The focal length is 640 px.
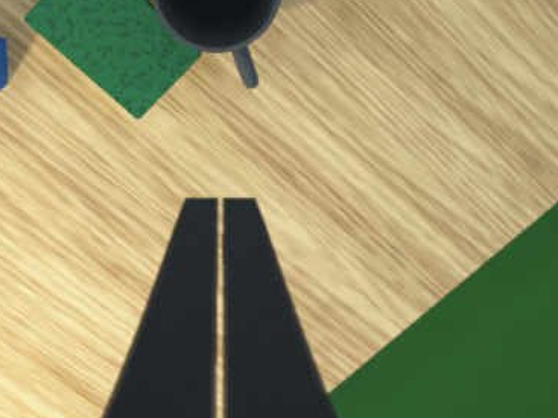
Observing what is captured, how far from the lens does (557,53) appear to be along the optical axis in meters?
0.488

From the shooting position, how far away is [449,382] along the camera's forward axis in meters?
1.479

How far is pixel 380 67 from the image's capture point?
478 mm

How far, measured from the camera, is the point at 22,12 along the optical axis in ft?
1.413

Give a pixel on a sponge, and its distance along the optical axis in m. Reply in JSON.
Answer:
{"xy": [111, 31], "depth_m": 0.413}

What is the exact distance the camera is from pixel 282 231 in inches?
20.92

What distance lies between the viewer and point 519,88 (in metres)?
0.498
